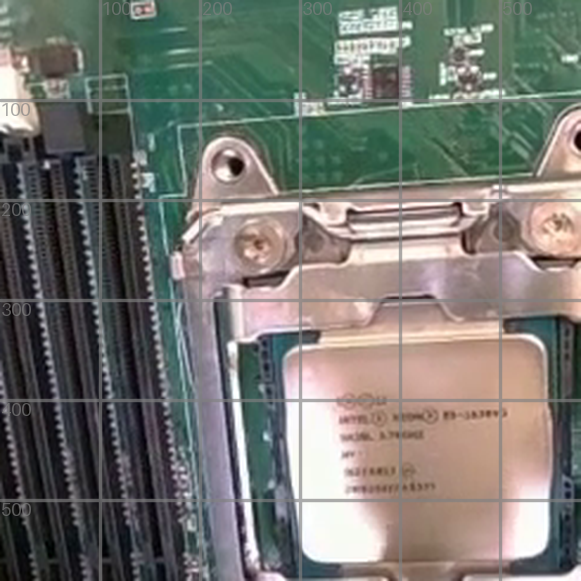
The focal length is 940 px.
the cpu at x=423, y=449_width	4 centimeters
